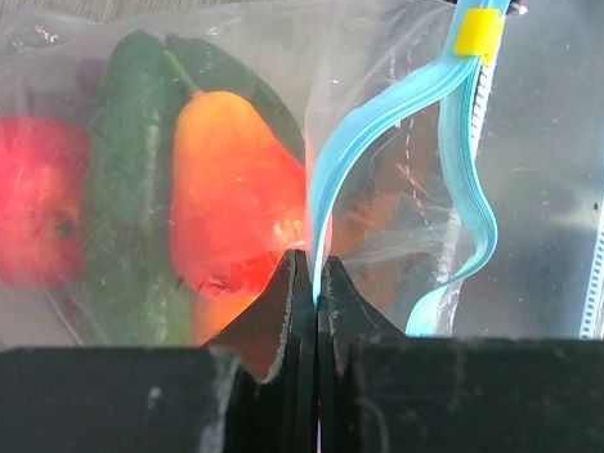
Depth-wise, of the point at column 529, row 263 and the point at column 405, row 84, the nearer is the point at column 405, row 84.
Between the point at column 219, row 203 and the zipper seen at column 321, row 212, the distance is 2.3 inches.
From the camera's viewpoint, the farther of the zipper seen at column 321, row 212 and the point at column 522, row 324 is the point at column 522, row 324.
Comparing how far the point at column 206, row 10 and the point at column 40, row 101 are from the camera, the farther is the point at column 206, row 10.
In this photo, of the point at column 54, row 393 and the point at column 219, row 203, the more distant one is the point at column 219, row 203.
